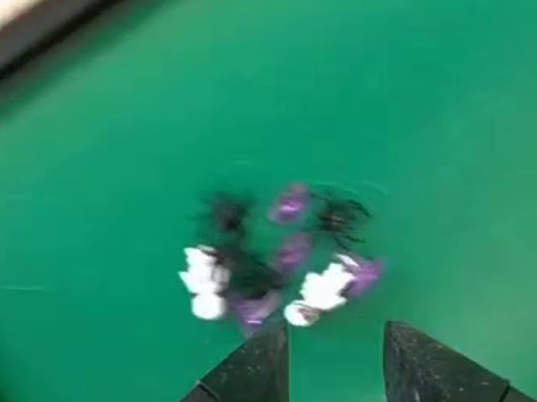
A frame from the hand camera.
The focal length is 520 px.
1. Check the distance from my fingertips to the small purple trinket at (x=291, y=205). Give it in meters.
0.153
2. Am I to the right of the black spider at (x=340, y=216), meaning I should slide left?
no
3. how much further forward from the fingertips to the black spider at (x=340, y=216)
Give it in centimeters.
14.9
